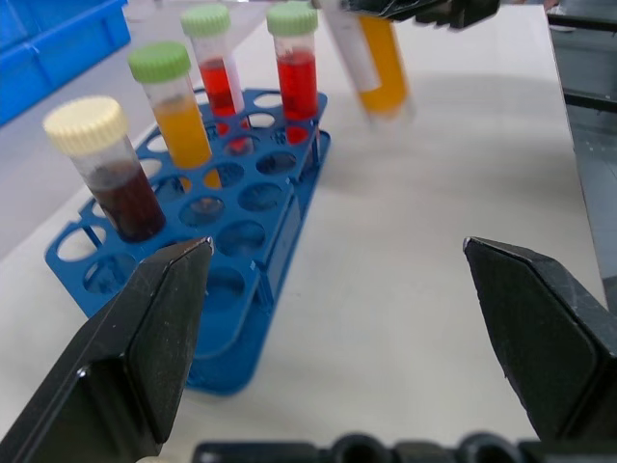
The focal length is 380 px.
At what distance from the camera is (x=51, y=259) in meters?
0.209

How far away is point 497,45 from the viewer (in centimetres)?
45.5

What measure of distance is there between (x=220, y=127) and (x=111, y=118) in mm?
132

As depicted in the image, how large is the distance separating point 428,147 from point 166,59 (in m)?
0.215

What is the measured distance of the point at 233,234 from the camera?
22.0 centimetres

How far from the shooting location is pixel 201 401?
0.192 metres

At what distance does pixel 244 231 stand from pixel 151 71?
0.101m

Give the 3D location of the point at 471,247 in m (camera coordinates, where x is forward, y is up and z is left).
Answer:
(0.097, -0.004, -0.043)

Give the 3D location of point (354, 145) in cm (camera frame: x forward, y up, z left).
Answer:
(33.5, 7.5, -4.3)

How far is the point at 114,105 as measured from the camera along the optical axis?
0.176 m

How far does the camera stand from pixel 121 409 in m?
0.062

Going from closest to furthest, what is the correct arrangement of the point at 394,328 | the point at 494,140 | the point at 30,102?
1. the point at 394,328
2. the point at 494,140
3. the point at 30,102

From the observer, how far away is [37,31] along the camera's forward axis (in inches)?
18.27

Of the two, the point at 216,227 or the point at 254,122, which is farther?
the point at 254,122

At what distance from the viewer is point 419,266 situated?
0.238 m

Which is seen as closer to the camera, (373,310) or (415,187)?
(373,310)

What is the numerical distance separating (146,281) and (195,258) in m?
0.019

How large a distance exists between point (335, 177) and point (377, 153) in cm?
4.6

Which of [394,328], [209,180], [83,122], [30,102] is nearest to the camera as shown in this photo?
[83,122]

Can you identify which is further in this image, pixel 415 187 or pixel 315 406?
pixel 415 187

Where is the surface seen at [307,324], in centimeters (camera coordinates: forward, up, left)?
(21.7, -5.4, -0.1)

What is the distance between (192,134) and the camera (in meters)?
0.243

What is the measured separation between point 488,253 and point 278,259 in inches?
5.61
